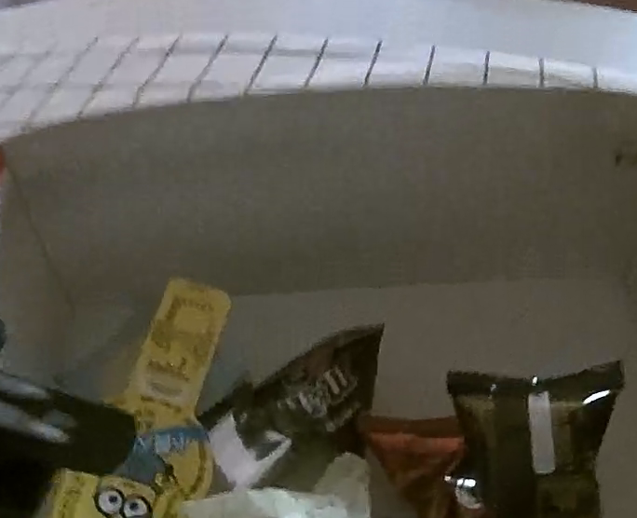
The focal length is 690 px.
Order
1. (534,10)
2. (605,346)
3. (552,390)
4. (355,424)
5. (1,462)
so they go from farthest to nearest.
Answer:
(534,10), (605,346), (355,424), (552,390), (1,462)

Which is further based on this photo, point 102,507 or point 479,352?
point 479,352

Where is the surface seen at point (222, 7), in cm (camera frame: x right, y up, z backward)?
(-7.7, 21.3, -55.5)

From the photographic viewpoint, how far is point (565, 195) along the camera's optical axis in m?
0.29

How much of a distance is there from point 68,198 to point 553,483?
0.22 m

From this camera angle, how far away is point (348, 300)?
1.060 ft

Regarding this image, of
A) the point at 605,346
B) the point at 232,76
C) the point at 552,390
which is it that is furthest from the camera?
the point at 232,76

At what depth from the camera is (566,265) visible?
0.31 m

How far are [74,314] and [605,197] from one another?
10.03 inches

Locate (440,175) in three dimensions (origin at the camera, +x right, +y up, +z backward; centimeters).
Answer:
(5.0, 3.5, -28.3)

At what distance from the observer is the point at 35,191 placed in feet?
0.92

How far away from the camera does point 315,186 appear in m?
0.29

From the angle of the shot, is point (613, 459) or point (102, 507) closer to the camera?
point (102, 507)

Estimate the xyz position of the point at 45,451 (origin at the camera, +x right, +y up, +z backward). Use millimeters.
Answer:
(-49, -34, -115)

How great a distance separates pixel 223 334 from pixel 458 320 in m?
0.11

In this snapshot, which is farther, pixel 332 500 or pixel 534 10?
pixel 534 10

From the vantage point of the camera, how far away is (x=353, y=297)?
32.4 cm

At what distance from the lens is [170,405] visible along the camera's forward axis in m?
0.24

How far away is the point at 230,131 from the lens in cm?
27.1

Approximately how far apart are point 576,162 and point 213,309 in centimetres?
16.0

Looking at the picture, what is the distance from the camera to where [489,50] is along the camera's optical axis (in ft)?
1.57

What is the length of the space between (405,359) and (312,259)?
6.1 cm

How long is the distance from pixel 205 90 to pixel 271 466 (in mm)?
296
